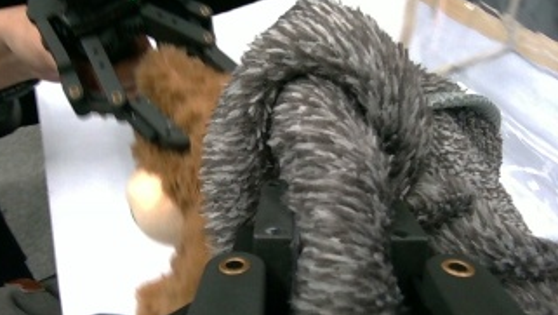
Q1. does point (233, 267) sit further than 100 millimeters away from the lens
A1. no

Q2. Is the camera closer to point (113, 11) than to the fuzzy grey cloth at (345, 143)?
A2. no

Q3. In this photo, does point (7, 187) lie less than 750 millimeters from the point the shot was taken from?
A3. no

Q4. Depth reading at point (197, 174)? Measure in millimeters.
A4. 203 millimeters

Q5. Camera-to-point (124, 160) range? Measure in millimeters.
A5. 354 millimeters

